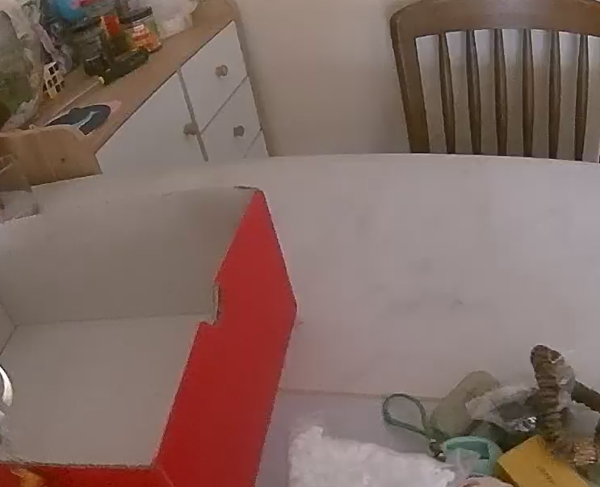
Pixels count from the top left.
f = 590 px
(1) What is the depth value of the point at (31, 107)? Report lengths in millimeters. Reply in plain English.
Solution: The range from the camera to the point at (31, 107) is 913 mm.
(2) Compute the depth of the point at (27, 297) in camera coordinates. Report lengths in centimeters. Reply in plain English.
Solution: The camera sees the point at (27, 297) at a depth of 49.1 cm.
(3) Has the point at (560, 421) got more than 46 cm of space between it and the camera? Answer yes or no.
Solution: No
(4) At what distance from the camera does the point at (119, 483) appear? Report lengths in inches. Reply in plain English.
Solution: The point at (119, 483) is at a depth of 9.5 in.
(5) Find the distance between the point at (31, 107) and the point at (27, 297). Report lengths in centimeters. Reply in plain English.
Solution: The distance separating the point at (31, 107) and the point at (27, 297) is roughly 54.4 cm.
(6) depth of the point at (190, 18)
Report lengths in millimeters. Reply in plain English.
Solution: The camera sees the point at (190, 18) at a depth of 1153 mm.
